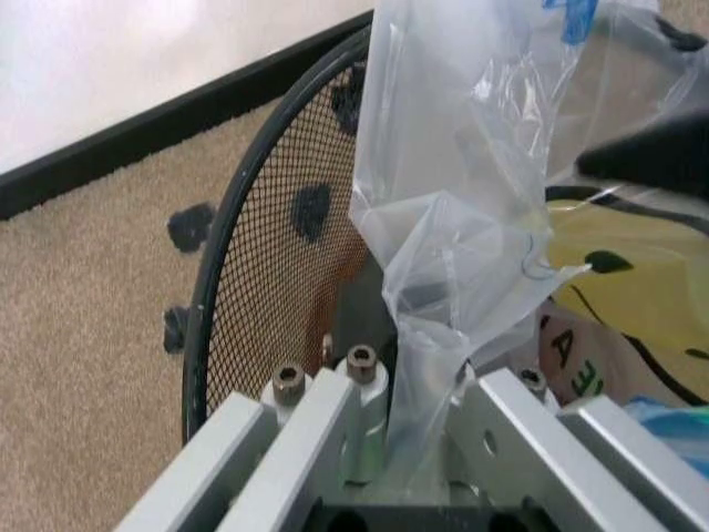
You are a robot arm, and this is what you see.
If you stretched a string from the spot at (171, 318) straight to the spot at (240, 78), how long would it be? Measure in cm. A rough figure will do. 24
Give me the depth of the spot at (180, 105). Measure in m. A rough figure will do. 0.45
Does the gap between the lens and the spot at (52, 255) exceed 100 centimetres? No.
